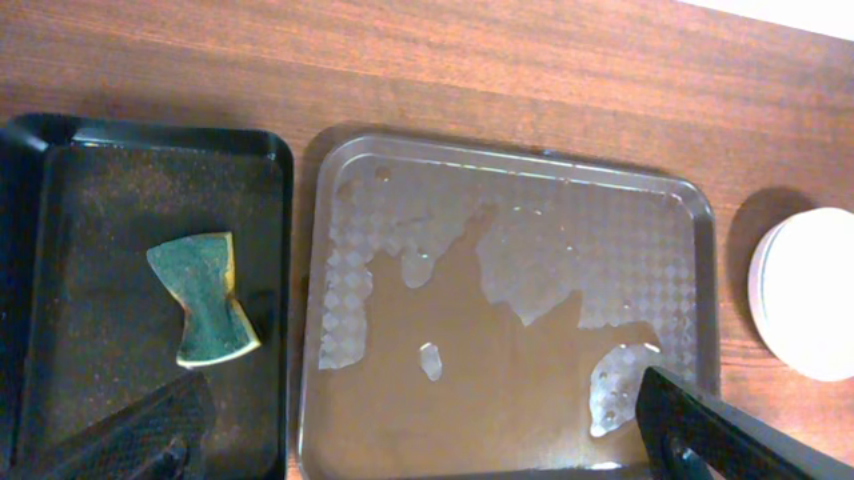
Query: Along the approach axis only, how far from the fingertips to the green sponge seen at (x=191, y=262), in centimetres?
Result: 20
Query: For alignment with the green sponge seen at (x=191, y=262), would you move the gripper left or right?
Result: left
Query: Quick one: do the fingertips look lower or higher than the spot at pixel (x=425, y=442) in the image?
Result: higher
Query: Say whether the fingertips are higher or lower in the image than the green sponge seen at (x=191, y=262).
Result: lower
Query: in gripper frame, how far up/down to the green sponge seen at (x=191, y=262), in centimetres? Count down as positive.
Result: 8
